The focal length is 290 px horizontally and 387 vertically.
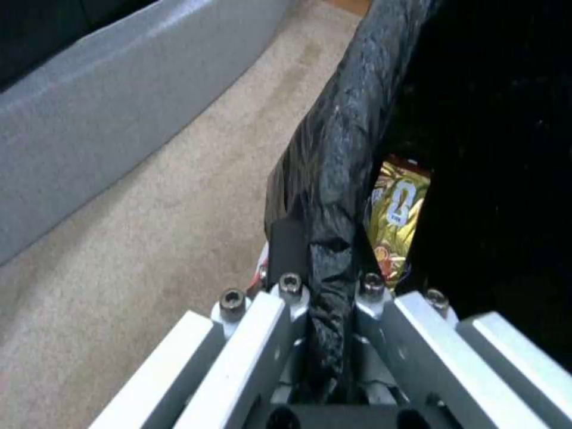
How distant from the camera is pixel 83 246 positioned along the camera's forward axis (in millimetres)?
459

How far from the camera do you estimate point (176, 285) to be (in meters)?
0.446

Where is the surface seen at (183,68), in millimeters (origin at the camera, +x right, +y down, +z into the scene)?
(-187, -200, 530)

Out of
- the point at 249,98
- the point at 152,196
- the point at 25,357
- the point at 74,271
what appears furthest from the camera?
the point at 249,98

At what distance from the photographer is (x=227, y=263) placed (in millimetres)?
473

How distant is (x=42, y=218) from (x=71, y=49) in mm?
197

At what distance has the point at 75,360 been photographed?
38.4 cm

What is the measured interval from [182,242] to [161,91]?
0.206 metres

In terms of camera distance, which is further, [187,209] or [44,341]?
[187,209]

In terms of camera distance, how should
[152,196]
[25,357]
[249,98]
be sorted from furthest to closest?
[249,98] > [152,196] > [25,357]

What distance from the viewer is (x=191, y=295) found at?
442mm

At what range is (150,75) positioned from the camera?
481 mm

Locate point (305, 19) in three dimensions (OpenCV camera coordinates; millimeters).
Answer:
(59, -432, 859)

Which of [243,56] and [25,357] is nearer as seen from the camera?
[25,357]

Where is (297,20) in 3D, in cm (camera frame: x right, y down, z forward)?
(3.4, -42.5, 85.0)

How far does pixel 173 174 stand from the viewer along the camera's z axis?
545 mm

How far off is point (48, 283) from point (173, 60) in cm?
32.8

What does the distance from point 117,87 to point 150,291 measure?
240mm

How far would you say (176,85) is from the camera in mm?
534

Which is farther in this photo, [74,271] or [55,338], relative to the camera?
[74,271]

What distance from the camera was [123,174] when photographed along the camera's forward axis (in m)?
0.522

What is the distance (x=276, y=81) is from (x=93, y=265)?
484 millimetres

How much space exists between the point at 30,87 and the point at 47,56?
38mm
